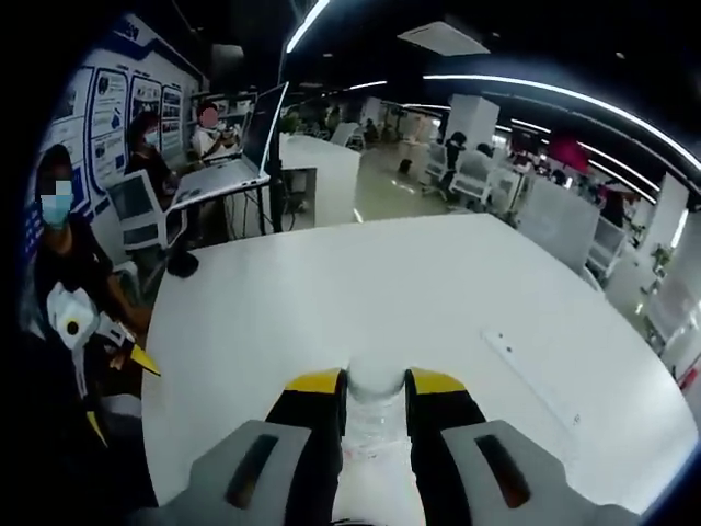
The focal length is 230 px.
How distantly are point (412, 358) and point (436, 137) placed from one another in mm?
4985

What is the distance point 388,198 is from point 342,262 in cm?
271.7

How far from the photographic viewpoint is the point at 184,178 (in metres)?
0.524

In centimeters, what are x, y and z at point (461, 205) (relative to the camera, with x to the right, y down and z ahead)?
(124.0, -87.1, 305.3)

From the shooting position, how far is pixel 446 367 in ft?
1.028

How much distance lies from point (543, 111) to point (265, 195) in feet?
15.432

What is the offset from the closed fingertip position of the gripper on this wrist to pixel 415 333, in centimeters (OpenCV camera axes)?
(5.6, 5.3, 23.5)

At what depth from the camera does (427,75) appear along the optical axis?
3.413 metres

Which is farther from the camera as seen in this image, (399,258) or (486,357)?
(399,258)

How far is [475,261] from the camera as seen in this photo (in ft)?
1.908

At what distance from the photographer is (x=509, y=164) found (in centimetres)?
306.6

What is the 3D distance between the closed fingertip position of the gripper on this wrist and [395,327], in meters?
0.248

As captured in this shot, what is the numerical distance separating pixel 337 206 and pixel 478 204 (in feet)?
6.082

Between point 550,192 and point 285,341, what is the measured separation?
4.573 ft

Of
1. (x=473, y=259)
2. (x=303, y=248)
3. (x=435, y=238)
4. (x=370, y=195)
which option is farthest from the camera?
(x=370, y=195)

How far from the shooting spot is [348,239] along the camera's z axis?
1.912ft

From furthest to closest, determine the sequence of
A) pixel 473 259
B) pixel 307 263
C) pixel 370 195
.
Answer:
1. pixel 370 195
2. pixel 473 259
3. pixel 307 263

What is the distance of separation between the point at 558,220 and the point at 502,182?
98.99 inches

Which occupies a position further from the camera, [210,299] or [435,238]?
[435,238]

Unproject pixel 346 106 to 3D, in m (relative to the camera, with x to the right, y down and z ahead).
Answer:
(-0.637, -3.701, 4.416)

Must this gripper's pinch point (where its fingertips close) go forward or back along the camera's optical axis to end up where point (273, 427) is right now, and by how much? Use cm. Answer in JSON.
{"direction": "back", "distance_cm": 7.4}

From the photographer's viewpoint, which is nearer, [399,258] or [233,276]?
[233,276]

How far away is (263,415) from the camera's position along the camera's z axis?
21.7 cm

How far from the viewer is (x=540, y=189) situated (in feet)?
3.263

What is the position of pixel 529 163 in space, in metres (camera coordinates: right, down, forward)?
(2.373, -1.576, 2.708)

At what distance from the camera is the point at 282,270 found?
44.8cm

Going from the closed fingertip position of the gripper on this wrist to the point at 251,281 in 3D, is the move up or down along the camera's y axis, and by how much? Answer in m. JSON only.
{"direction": "up", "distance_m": 0.028}
